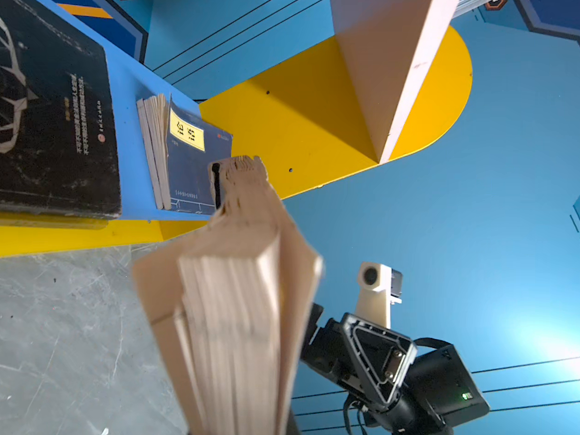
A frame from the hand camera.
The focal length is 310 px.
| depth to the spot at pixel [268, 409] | 66 millimetres. |
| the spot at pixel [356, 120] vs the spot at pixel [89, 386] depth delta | 124 millimetres. |
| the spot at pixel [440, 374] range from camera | 383 millimetres. |
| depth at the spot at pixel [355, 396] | 364 millimetres. |
